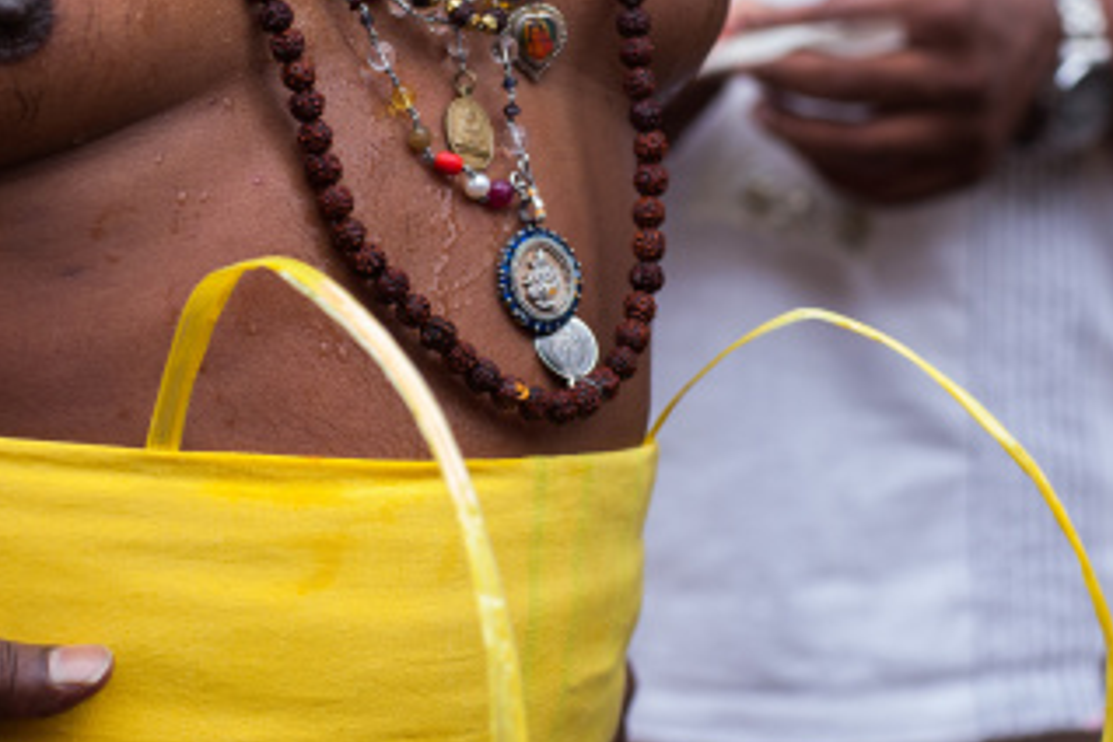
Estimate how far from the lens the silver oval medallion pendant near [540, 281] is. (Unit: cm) 103.4
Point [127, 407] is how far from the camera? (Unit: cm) 97.1
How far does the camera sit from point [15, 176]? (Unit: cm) 96.8
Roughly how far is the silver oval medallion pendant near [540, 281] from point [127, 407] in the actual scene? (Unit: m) 0.142
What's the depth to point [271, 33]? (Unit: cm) 100.2
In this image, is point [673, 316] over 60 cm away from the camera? yes
